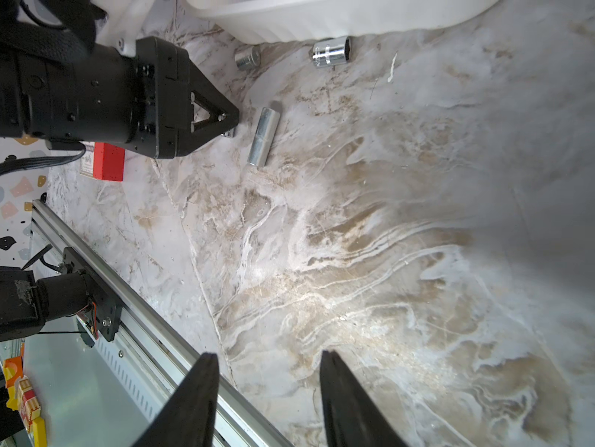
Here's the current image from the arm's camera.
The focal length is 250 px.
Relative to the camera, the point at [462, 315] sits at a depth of 177 millimeters.
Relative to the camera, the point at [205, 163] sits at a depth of 273 millimeters.
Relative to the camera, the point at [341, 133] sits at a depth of 207 millimeters.
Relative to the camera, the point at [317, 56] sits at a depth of 199 millimeters.
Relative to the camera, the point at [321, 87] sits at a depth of 212 millimeters.
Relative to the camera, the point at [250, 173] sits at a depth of 247 millimeters.
